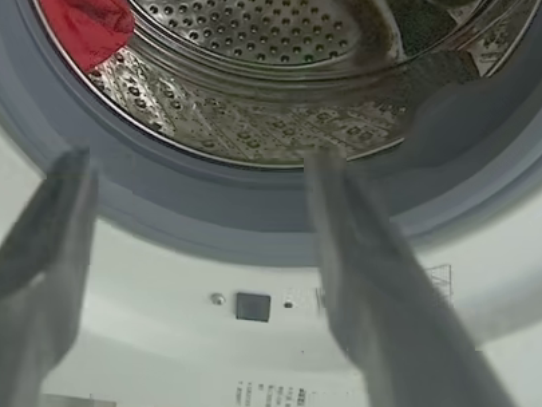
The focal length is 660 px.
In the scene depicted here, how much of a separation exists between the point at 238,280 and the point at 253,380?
7.4 cm

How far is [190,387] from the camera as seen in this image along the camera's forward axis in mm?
467

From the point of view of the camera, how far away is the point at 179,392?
472 mm

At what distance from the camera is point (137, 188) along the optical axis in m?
0.404

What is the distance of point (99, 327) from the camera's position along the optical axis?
44.1 centimetres

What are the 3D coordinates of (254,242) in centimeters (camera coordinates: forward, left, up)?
(40.7, 1.0, -2.4)

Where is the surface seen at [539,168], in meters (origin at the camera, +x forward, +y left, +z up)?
(0.359, -0.140, 0.019)

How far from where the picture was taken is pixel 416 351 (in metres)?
0.079

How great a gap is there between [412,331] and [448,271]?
0.341 m

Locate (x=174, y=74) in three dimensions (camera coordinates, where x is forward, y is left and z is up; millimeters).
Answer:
(740, 111, 147)

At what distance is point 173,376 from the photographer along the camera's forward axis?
18.17 inches

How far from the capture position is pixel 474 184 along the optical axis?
0.371 meters

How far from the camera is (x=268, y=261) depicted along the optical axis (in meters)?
0.416

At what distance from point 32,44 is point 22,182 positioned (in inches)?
3.34

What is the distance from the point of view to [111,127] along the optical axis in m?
0.429

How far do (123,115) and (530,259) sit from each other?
0.271 metres
